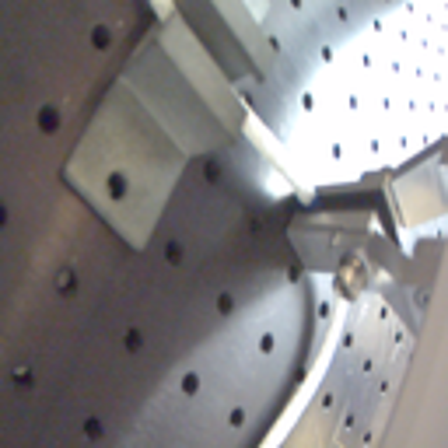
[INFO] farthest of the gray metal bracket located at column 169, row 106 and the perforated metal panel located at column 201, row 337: perforated metal panel
